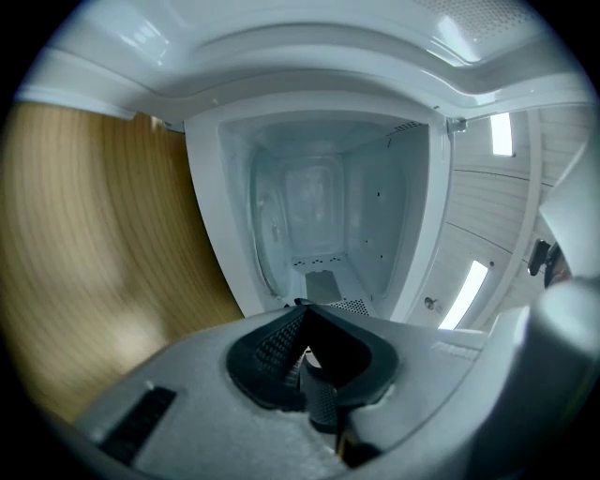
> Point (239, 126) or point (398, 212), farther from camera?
Point (398, 212) is further away.
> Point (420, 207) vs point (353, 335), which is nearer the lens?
Point (353, 335) is nearer.
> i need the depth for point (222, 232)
Somewhere near 0.117 m.
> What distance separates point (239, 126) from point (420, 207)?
Best guess: 0.182 m.
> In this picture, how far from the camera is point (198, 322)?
Approximately 0.110 m.
